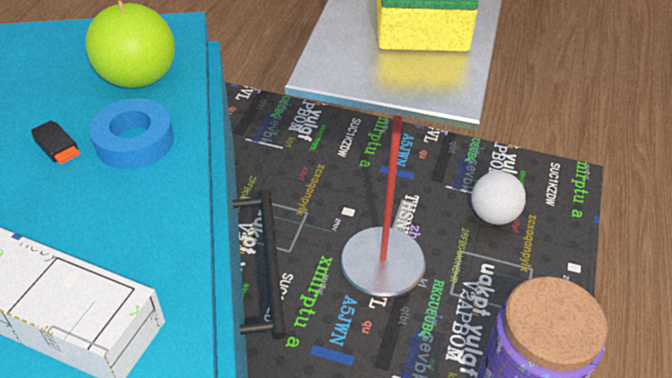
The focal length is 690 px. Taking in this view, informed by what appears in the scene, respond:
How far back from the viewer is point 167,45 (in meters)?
0.58

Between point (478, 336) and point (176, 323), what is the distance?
315mm

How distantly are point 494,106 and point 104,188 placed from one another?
1.42 meters

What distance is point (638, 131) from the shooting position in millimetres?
1748

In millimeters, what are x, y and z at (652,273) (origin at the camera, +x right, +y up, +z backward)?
(677, -180, -1449)

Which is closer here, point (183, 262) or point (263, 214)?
point (183, 262)

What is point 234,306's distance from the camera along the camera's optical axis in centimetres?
50.4

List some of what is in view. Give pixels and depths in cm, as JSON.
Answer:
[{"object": "ball", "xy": [498, 197], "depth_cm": 70.2}, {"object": "plug", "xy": [55, 141], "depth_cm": 54.7}, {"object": "jar", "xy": [540, 349], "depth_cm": 47.0}]

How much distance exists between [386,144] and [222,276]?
373 millimetres

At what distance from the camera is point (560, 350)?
470 millimetres

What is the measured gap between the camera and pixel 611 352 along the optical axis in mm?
1322

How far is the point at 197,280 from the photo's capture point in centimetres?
47.3

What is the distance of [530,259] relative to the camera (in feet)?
2.33

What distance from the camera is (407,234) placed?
2.372 ft

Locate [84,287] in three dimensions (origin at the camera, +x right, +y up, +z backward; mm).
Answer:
(-153, -60, -423)

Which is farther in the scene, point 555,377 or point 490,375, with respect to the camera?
point 490,375

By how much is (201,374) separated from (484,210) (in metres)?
0.38
